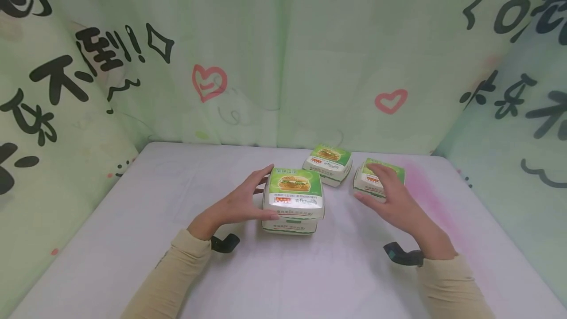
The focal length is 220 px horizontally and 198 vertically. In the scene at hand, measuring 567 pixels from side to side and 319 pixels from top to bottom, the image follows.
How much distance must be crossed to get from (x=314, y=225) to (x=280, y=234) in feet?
0.277

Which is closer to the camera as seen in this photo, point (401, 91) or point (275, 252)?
point (275, 252)

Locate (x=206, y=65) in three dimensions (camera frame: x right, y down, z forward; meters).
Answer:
(-0.180, -0.271, 0.563)

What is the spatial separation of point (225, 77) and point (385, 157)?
573 millimetres

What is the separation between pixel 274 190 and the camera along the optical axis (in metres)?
0.422

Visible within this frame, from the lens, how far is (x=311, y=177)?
446 mm

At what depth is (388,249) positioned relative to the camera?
39.2cm

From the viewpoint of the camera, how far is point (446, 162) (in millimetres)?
696

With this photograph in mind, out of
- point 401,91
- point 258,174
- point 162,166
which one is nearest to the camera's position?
point 258,174

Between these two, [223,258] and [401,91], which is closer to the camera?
[223,258]

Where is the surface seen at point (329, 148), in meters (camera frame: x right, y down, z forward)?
(0.154, -0.034, 0.624)

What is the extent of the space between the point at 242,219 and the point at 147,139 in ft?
1.799

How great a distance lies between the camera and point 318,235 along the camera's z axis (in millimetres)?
497

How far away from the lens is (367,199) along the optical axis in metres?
0.408

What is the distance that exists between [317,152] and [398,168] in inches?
8.29

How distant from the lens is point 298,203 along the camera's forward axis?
1.311ft

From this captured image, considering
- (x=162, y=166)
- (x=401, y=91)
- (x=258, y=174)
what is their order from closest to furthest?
(x=258, y=174) → (x=401, y=91) → (x=162, y=166)

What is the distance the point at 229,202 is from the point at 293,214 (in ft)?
0.407

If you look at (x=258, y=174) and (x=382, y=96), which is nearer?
(x=258, y=174)

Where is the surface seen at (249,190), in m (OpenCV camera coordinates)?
(-0.050, 0.067, 0.416)

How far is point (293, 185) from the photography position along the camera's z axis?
1.402 ft

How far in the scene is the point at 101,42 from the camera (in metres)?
0.518

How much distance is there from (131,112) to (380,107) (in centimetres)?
73.5
